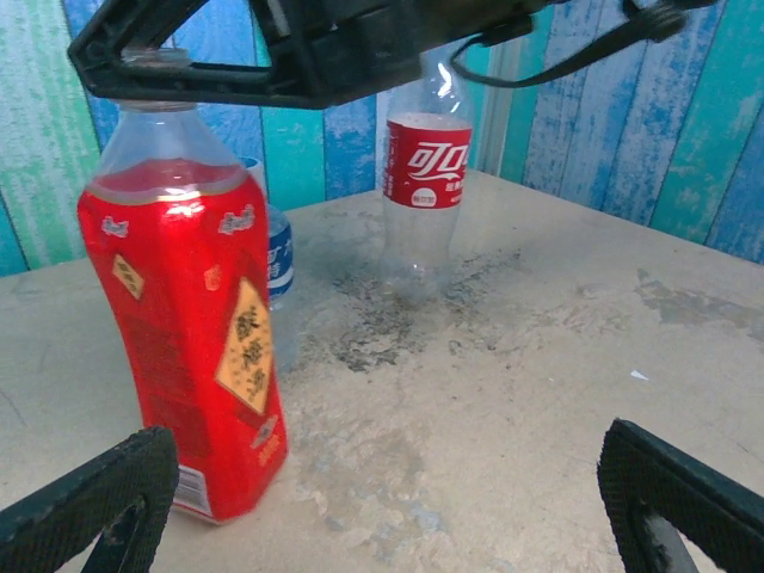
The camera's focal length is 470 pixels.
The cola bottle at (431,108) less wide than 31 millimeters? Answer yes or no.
no
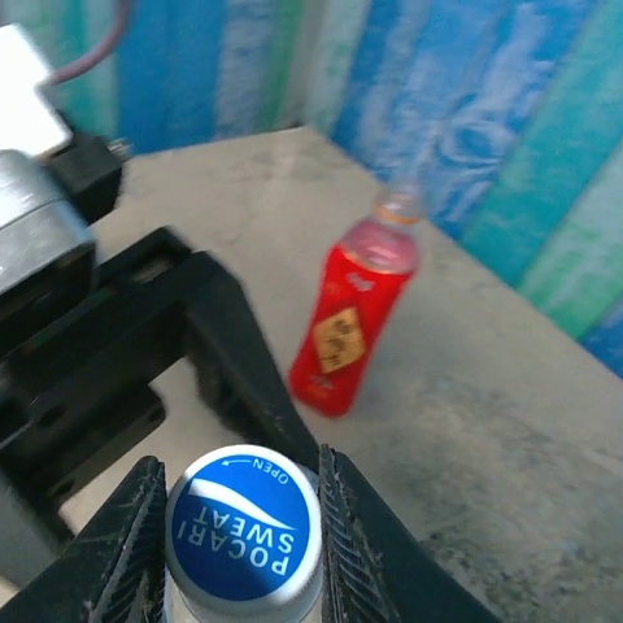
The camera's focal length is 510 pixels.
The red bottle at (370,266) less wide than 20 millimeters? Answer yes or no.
no
